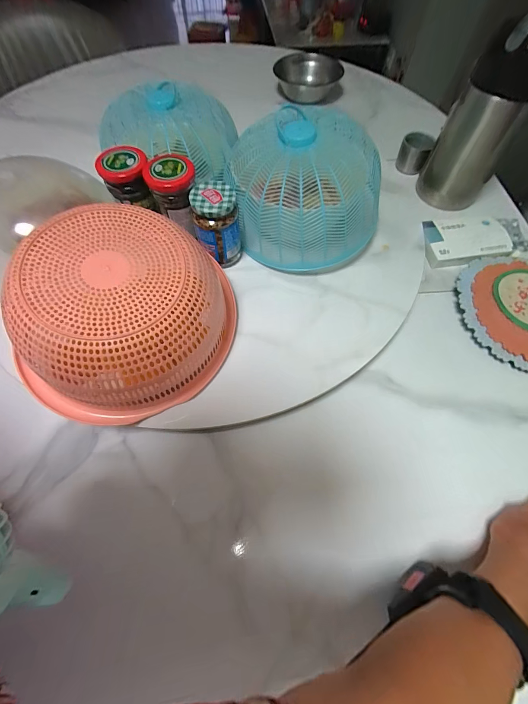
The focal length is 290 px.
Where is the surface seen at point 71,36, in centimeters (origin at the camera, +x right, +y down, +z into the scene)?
(-60.2, -98.9, 91.4)

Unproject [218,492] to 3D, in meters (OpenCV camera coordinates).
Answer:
(-0.053, 0.165, 0.342)

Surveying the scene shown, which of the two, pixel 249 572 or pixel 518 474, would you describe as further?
pixel 518 474

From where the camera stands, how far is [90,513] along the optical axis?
32.6 centimetres

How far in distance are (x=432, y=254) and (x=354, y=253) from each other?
0.14m

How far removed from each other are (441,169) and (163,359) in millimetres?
577

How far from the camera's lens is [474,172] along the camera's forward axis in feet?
1.63

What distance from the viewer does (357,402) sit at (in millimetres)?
384

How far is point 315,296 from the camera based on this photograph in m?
0.42

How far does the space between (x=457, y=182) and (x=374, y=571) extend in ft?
2.02

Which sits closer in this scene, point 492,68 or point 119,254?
point 119,254

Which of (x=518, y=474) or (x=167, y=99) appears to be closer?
(x=518, y=474)

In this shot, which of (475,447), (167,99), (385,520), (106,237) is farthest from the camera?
(167,99)

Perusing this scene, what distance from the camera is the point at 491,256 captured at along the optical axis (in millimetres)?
475

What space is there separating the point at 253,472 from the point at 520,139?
39.49 inches

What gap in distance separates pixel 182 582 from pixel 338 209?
485mm

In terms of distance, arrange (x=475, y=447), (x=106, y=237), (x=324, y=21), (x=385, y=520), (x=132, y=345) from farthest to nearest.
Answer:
1. (x=324, y=21)
2. (x=475, y=447)
3. (x=385, y=520)
4. (x=106, y=237)
5. (x=132, y=345)

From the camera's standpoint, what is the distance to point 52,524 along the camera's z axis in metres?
0.32

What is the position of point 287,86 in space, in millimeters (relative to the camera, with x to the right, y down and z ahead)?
(56, -637, 699)

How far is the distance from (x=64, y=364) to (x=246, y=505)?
24.0 centimetres

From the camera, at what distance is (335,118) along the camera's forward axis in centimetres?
36.7

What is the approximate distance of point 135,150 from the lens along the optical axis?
37.9 cm

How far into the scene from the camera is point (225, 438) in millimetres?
367
